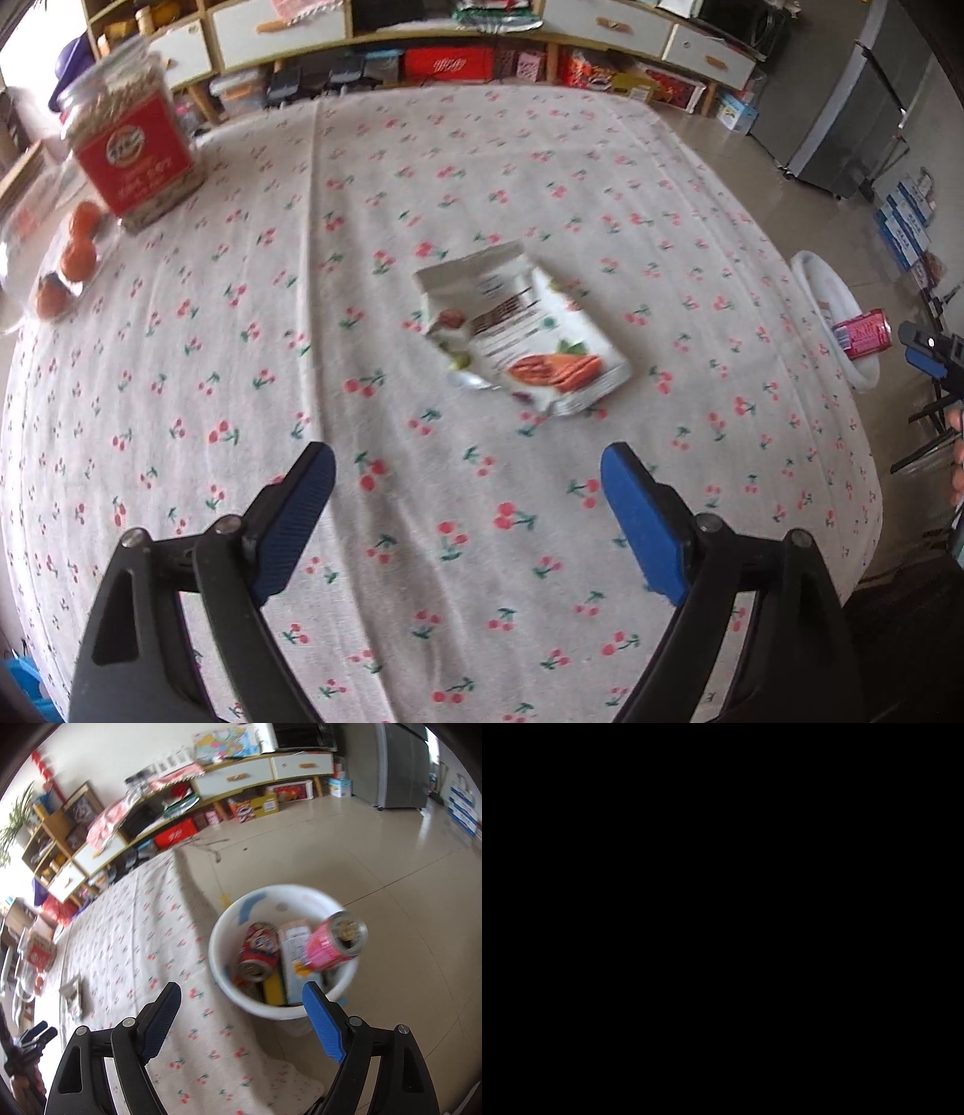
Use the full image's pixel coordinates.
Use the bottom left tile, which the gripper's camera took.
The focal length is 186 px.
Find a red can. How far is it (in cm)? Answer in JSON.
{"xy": [259, 951], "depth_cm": 24.9}
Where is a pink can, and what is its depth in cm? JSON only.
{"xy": [335, 942], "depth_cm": 16.4}
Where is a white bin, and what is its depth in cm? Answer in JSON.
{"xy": [280, 952], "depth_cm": 26.4}
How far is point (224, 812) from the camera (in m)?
1.01
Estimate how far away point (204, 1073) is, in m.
0.16
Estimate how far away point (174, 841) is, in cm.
106.8
